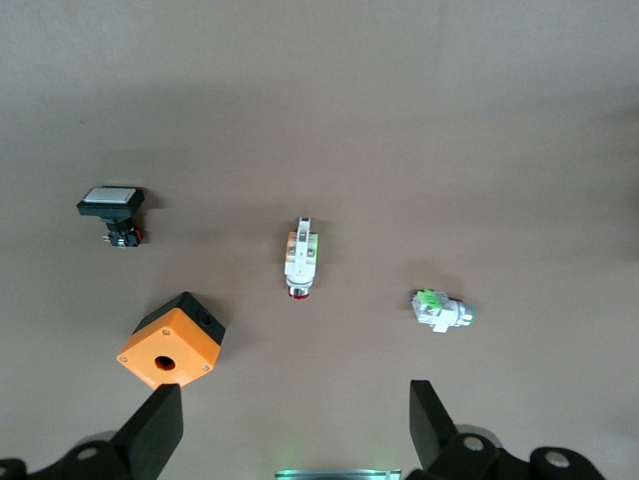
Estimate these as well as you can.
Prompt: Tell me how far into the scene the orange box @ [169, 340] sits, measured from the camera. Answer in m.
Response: 0.39 m or so.

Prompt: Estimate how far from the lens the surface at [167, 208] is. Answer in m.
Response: Roughly 0.39 m from the viewpoint.

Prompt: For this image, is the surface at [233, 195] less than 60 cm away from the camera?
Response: yes

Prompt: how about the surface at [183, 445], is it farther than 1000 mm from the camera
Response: no

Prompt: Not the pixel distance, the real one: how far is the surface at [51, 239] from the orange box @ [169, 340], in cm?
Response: Somewhere around 17 cm.

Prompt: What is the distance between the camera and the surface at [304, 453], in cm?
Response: Roughly 58 cm.

